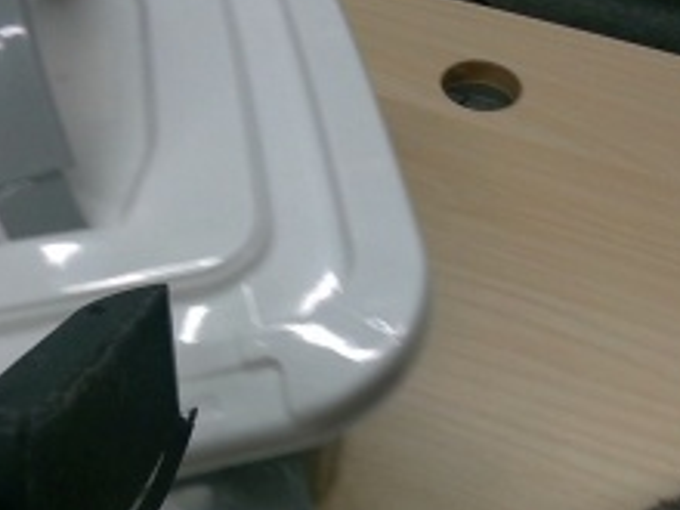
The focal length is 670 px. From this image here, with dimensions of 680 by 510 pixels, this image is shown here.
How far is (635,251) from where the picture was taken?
1.048ft

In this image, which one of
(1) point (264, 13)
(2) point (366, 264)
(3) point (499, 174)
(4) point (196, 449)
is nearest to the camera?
(4) point (196, 449)

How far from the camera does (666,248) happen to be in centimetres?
32.0

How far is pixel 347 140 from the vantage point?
0.577 feet

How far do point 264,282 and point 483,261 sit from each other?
186 mm

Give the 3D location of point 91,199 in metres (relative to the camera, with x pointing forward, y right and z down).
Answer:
(0.164, -0.059, -0.013)

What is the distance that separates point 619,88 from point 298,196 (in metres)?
0.304

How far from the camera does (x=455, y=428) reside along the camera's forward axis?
26.8 centimetres

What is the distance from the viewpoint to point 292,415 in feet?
0.434

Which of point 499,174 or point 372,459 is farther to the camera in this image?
point 499,174

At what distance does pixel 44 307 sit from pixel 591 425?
21.3cm

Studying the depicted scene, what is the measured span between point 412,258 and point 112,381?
0.089 m

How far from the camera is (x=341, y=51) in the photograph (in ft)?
0.652

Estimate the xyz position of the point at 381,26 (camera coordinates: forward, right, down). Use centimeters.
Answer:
(44.0, 2.8, -14.9)

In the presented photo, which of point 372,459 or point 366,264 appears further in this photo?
point 372,459

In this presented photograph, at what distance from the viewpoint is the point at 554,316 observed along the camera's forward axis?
0.298m

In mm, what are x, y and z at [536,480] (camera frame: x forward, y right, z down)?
(254, 77, 88)

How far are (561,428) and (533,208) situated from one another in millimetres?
118

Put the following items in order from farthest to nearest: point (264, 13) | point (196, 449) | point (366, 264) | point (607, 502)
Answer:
point (607, 502) > point (264, 13) > point (366, 264) > point (196, 449)

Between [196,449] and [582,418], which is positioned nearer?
[196,449]

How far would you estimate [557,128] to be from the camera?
1.227 ft

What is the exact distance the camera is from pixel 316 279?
5.94 inches

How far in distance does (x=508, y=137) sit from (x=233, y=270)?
0.256 m
